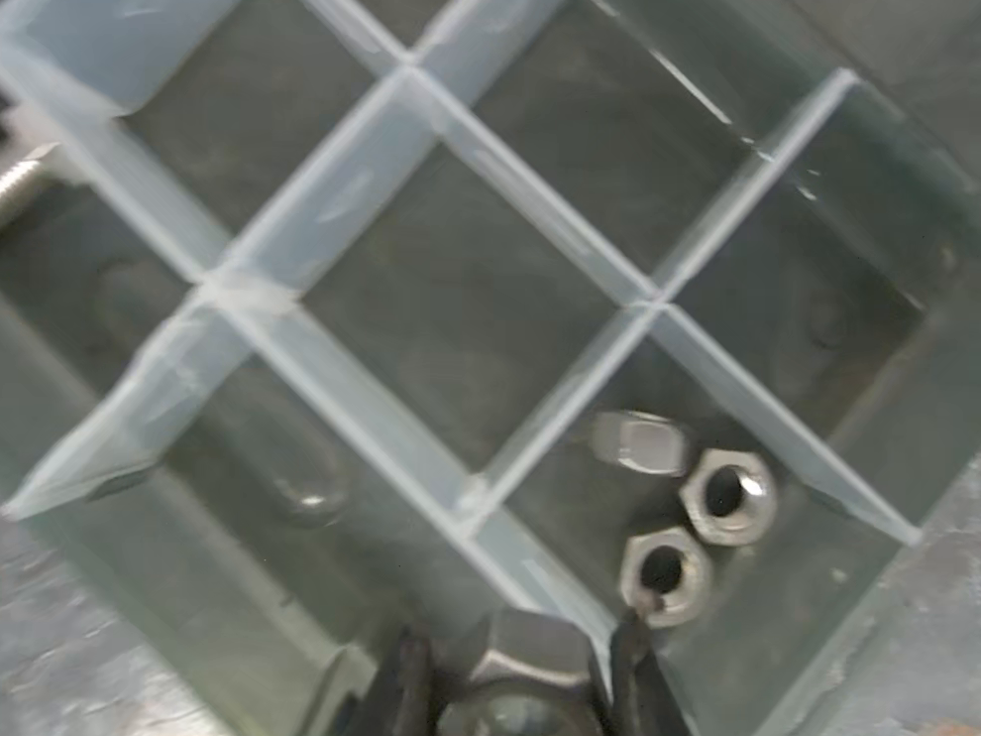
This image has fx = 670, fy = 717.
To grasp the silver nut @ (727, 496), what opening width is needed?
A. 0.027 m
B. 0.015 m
A. 0.027 m
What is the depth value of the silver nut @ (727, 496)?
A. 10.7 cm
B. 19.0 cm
B. 19.0 cm
